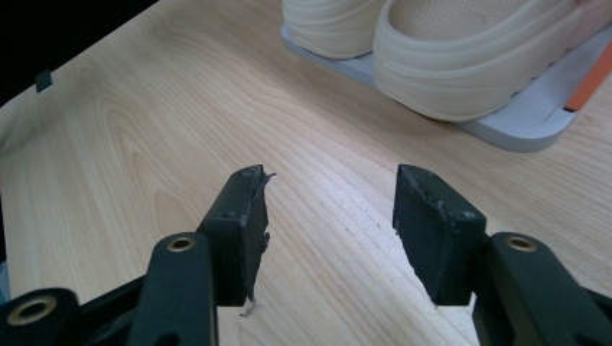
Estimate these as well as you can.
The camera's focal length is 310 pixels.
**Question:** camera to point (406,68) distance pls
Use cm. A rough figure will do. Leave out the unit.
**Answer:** 17

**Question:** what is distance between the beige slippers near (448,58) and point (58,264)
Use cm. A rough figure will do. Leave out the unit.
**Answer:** 29

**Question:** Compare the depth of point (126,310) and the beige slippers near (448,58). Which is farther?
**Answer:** beige slippers near (448,58)

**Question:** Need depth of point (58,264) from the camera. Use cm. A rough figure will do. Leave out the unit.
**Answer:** 23

